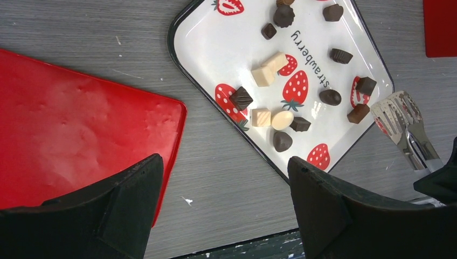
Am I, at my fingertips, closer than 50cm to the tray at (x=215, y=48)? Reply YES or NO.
YES
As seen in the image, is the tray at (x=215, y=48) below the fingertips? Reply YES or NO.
NO.
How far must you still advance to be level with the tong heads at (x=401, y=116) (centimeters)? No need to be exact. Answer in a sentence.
The along-axis distance from the fingertips to the tong heads at (x=401, y=116) works out to 17cm.
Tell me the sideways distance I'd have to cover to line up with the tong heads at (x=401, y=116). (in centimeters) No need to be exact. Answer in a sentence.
For the fingers to line up with the tong heads at (x=401, y=116), the hand should shift 27cm right.
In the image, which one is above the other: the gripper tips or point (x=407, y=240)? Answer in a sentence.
In the image, the gripper tips are above point (x=407, y=240).
